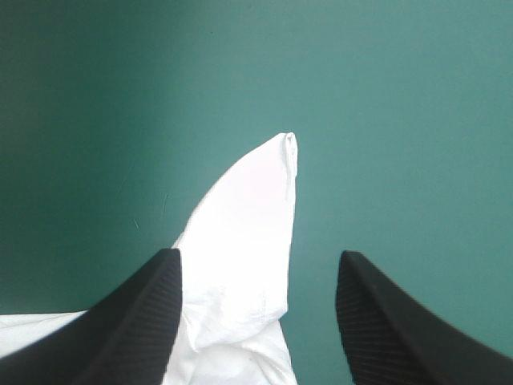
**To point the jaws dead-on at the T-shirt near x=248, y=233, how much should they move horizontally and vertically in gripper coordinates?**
Move 0.3 inches left and 4.0 inches down.

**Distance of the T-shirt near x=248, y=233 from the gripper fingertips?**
9.1 inches, roughly.

